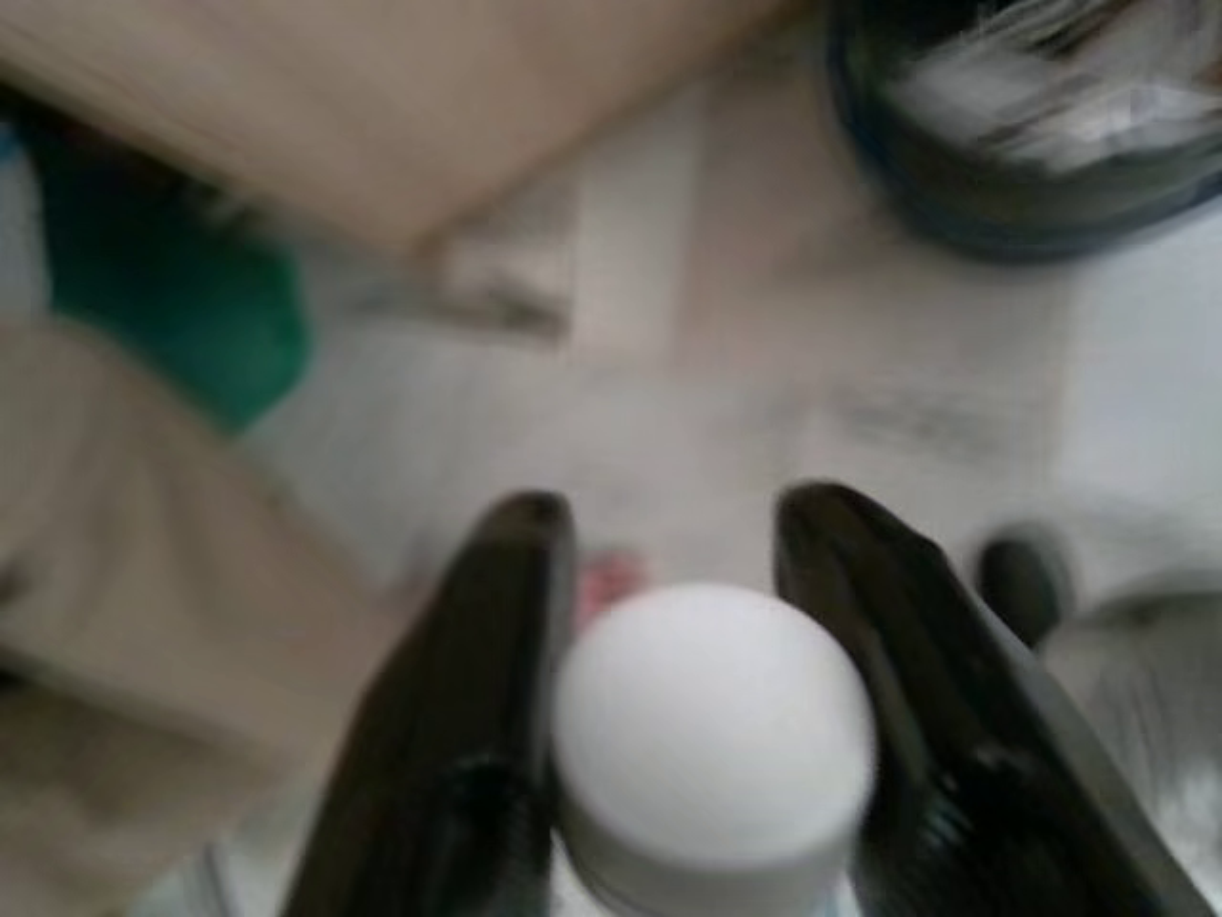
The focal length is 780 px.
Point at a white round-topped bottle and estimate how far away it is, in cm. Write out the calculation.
Position in the image: (711, 736)
Edges: (554, 749), (875, 749)
Size in the image = 875 - 554 = 321 px
Real size ≈ 2.6 cm
Distance from the camera = focal length * real size / size in the image = 780 * 2.6 / 321 = 6.3 cm
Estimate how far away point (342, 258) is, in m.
0.87
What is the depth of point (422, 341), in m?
0.83
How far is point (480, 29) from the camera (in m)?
0.52
